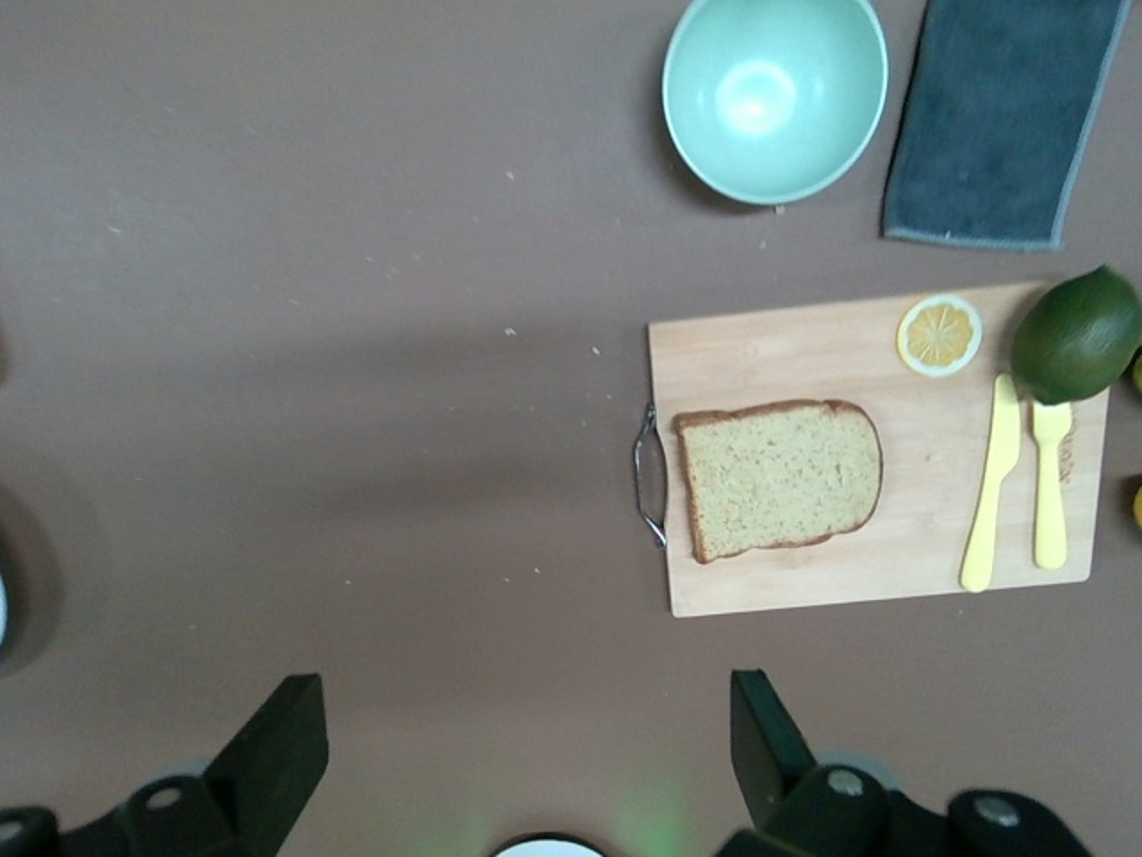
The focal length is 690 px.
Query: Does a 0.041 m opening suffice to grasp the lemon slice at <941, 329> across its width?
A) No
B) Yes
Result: A
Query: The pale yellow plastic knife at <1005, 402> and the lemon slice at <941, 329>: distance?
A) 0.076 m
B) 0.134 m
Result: A
